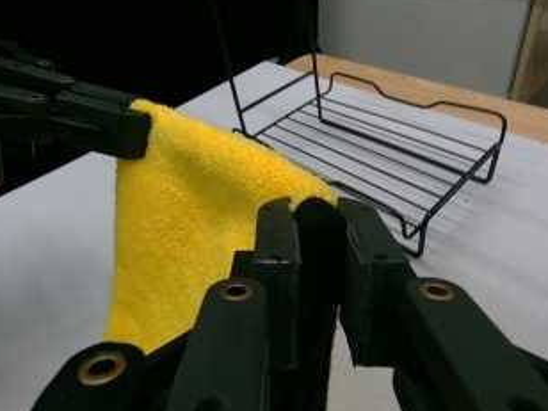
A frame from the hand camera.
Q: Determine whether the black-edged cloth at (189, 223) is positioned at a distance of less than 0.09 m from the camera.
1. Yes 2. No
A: 2.
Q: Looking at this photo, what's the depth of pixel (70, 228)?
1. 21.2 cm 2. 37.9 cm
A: 2.
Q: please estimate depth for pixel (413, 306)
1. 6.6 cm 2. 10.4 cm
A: 1.
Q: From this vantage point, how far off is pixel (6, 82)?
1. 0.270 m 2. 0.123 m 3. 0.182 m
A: 3.
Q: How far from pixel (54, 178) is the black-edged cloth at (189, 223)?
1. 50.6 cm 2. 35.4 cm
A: 2.
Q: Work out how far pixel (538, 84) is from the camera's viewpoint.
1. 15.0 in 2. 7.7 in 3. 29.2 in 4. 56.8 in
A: 4.
